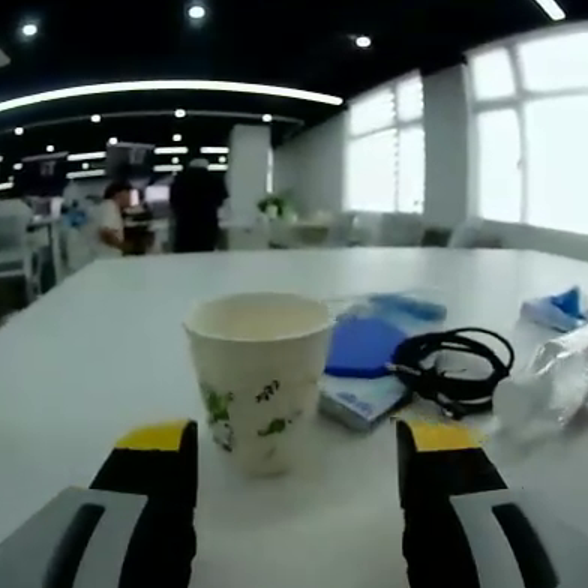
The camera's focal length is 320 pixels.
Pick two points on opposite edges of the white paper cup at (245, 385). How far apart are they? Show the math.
Actual size: about 5.5 cm
Endpoints: (202, 396), (322, 368)
Apparent size = sqrt((322 - 202)^2 + (396 - 368)^2) = 123 px
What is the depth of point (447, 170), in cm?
280.8
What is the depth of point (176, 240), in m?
2.548
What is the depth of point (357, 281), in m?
0.595
